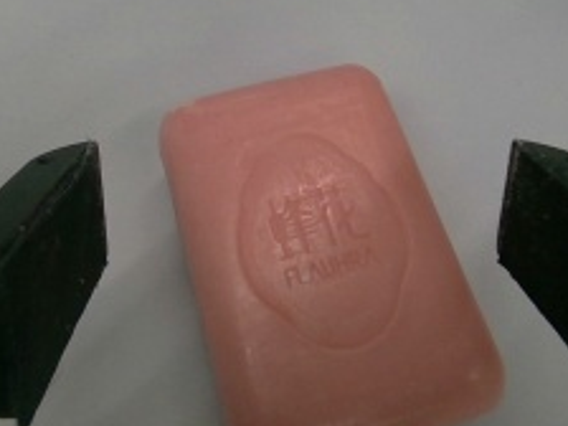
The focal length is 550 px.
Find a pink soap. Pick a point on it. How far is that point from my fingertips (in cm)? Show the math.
Where the fingertips would meet: pixel (293, 178), depth ≈ 11.4 cm
Pink soap: pixel (356, 358), depth ≈ 10.0 cm
Ahead = object depth - fingertip depth = 10.0 - 11.4 = -1.4 cm
Right of the fingertips ≈ 1.0 cm
Down from the fingertips ≈ 3.2 cm
Straight-line distance = √(ahead² + right² + down²) = √((-1.4)² + 1.0² + 3.2²) = 3.6 cm
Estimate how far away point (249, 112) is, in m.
0.119
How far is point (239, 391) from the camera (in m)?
0.100
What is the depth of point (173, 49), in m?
0.160
